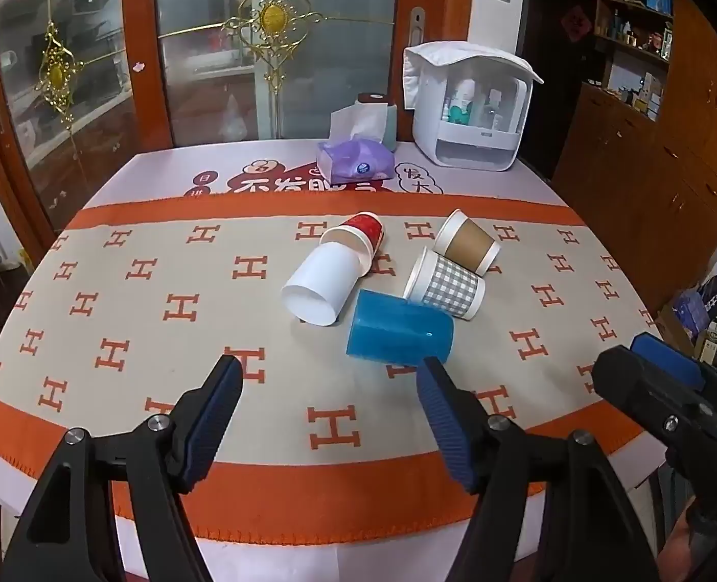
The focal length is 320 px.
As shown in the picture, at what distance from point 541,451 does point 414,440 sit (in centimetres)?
23.4

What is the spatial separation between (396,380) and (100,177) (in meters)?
1.344

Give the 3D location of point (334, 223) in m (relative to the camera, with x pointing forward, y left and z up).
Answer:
(0.503, 0.038, 0.110)

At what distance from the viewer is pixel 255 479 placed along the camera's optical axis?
9.42 inches

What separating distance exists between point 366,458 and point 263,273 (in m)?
0.271

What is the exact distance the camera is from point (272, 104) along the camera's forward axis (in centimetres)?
71.4

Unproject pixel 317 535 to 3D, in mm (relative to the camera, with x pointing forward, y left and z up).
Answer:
(211, 30, -215)

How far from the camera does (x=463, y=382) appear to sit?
33.1 cm

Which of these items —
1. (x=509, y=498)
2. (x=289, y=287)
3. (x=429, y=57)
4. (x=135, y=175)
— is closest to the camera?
(x=509, y=498)

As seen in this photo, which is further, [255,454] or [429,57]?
[429,57]

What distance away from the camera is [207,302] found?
368 mm

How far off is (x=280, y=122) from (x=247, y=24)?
0.303 meters

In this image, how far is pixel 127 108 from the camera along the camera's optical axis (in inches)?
27.96

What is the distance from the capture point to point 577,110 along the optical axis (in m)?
1.662

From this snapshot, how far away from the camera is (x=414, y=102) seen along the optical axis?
71.7 centimetres

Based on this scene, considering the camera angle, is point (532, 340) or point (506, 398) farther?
point (532, 340)

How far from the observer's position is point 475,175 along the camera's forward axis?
2.289 feet

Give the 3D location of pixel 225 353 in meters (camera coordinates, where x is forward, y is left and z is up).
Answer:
(0.325, 0.148, -0.071)

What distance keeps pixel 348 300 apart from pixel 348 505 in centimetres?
24.2

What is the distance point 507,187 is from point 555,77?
101.37 inches

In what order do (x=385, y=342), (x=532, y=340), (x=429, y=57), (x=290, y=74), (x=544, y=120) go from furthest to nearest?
(x=544, y=120)
(x=290, y=74)
(x=429, y=57)
(x=532, y=340)
(x=385, y=342)

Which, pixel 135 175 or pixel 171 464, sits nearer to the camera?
pixel 171 464

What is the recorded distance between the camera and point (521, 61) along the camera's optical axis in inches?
20.35
